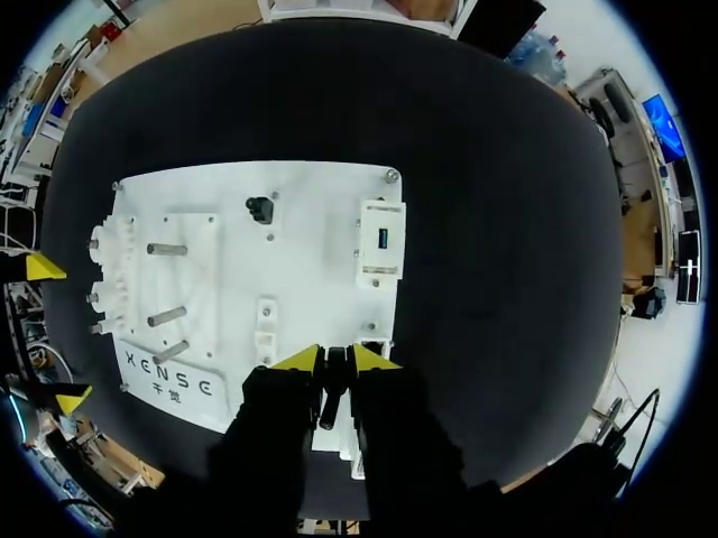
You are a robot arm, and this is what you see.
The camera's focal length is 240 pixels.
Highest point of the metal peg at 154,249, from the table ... 2.1 in
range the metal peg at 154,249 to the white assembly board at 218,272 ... 2.2 in
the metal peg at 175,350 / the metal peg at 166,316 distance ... 1.2 in
